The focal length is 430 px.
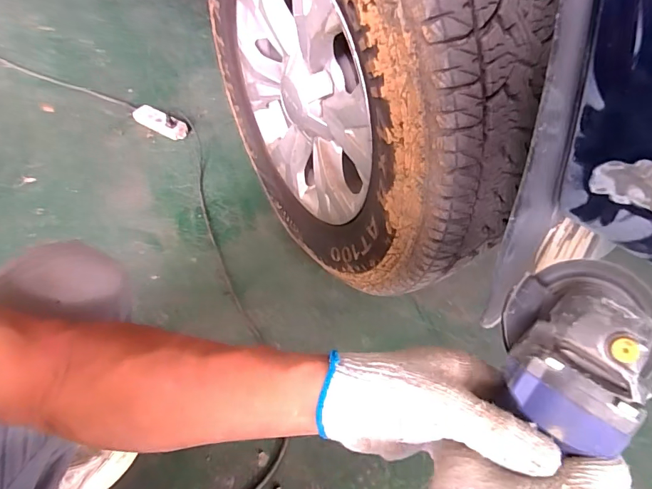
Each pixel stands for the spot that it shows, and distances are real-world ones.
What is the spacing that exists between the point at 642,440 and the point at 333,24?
77.9 cm

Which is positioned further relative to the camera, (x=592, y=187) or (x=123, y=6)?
(x=123, y=6)

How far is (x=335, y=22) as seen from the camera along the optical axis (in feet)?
1.718

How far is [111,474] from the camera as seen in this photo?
621 mm

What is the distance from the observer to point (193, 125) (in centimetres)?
122.5

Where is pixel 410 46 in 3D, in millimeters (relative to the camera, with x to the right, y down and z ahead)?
(82, -192, 415)

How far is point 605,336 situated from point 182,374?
275 mm

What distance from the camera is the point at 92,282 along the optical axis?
0.381 m

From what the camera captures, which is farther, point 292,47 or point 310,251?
point 310,251

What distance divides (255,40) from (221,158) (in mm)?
421

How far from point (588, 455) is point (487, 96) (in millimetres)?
330

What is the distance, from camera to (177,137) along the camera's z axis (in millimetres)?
1202

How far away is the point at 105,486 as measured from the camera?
2.026 ft

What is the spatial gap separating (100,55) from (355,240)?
133.4cm

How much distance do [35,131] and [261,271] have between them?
0.838 m

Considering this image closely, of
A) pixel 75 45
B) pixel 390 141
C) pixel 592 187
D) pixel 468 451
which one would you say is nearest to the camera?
pixel 468 451

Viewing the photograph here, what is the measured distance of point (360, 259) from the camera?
68.2cm

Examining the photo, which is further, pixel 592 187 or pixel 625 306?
pixel 592 187

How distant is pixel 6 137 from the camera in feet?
3.902

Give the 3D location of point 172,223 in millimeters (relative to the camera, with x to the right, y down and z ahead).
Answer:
(-348, -48, 980)

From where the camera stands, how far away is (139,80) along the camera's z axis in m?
1.455

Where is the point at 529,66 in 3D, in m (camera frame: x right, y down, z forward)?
(0.207, -0.181, 0.434)

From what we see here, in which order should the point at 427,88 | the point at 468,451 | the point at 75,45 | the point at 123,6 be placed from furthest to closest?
the point at 123,6 → the point at 75,45 → the point at 427,88 → the point at 468,451
